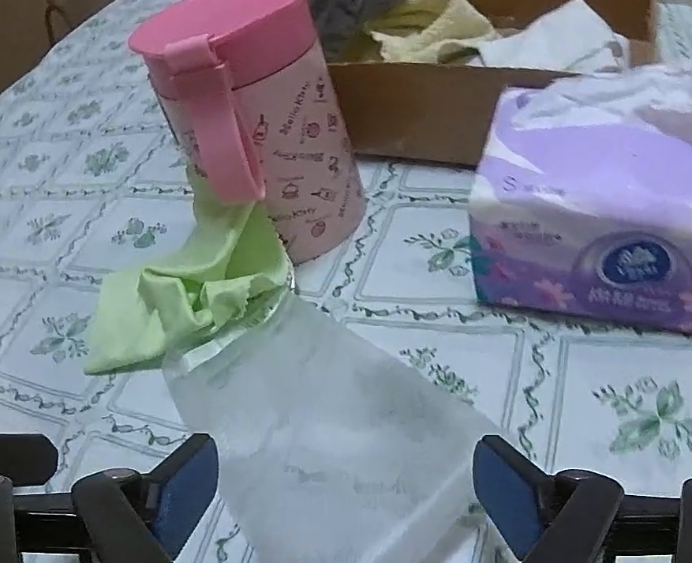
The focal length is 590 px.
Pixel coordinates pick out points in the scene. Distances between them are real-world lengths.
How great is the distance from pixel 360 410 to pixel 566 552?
0.164 m

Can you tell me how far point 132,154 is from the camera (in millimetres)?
447

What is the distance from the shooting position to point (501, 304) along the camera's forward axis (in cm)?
25.8

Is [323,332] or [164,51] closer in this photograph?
[164,51]

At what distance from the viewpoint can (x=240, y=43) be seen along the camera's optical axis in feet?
0.757

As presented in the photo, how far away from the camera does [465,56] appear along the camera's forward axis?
15.86 inches

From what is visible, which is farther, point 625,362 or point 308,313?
point 308,313

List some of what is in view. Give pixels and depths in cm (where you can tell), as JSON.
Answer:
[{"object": "clear bag", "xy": [347, 453]}, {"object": "green cloth", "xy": [188, 302], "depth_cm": 27.0}]

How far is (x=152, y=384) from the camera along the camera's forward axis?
0.273 meters

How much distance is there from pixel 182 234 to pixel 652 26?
318 mm

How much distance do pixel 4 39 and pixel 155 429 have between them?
162.1cm

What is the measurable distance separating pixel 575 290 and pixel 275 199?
14.7 centimetres

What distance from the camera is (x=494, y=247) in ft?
0.756

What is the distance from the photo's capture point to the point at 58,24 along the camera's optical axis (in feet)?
5.014

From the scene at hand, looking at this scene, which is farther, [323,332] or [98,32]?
[98,32]

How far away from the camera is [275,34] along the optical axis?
0.787 feet

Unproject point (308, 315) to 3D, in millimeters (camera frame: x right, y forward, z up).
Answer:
(-18, 278, -16)

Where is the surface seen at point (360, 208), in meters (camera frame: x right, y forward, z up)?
(0.008, 0.328, 0.041)
